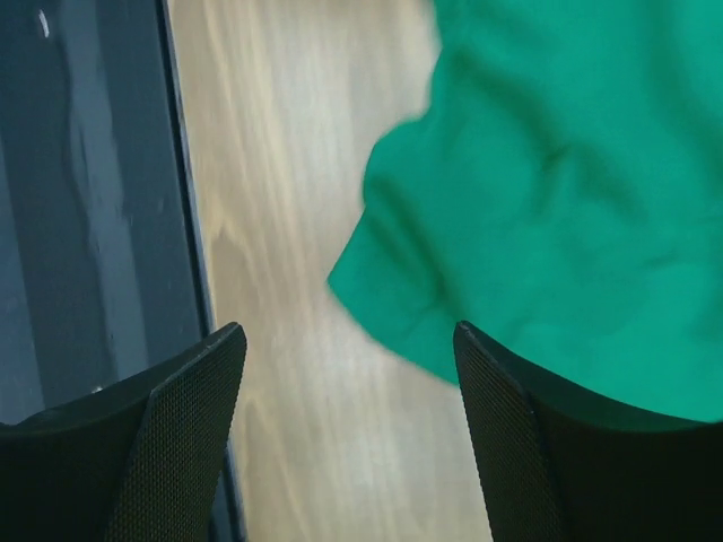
viewer distance to the surface at (x=121, y=73) (centimetres): 27.8
the surface at (x=634, y=326) distance to camera (centimetres): 23.1
the surface at (x=408, y=45) depth from viewpoint (centimetres): 24.6
viewer distance to the surface at (x=176, y=224) (centimetres): 27.8
